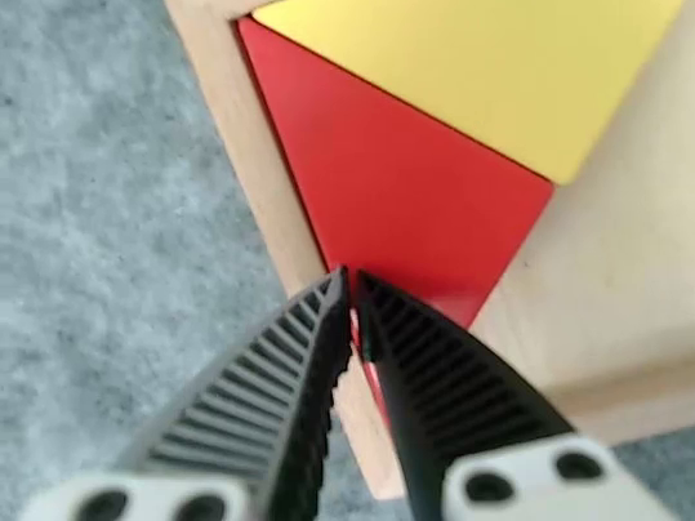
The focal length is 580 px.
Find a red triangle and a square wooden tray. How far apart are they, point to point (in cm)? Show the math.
Red triangle: pixel (410, 204), depth ≈ 11.6 cm
Square wooden tray: pixel (660, 298), depth ≈ 13.1 cm
Difference across the image ≈ 6.0 cm
Depth difference = 13.1 − 11.6 = 1.5 cm
Distance = √(difference across the image² + depth difference²) = √(6.0² + 1.5²) = 6.2 cm
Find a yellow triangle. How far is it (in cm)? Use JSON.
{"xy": [517, 30], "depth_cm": 10.7}
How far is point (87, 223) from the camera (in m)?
0.128
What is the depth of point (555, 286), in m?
0.130
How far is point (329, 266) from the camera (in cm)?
12.1
